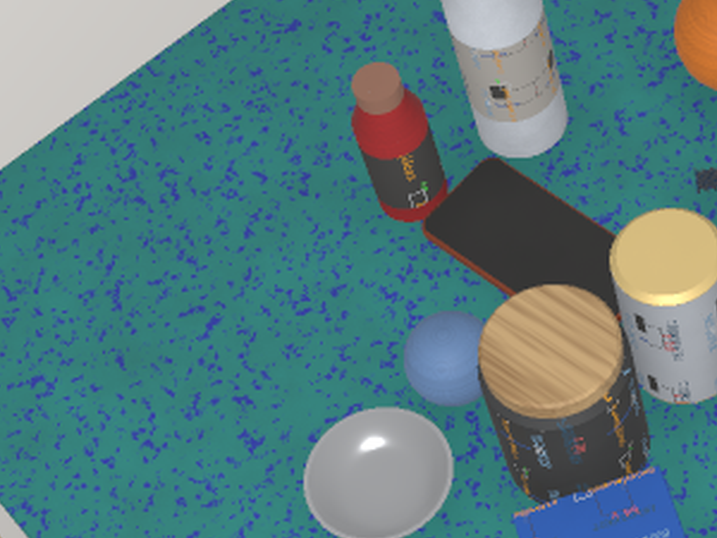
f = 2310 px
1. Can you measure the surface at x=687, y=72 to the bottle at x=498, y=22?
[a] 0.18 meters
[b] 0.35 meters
a
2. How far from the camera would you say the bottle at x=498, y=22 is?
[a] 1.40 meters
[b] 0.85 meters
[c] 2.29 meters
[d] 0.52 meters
a
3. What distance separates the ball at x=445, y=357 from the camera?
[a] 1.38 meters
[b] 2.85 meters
a
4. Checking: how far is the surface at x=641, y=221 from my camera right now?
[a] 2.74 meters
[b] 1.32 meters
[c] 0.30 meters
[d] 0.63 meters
b
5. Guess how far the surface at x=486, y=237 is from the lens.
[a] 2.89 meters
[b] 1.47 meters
b
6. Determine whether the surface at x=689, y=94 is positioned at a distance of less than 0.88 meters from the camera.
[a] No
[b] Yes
a
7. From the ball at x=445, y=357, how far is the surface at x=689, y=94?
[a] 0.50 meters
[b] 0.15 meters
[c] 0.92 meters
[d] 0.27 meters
d
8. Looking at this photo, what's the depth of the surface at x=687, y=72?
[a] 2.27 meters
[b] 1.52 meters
b
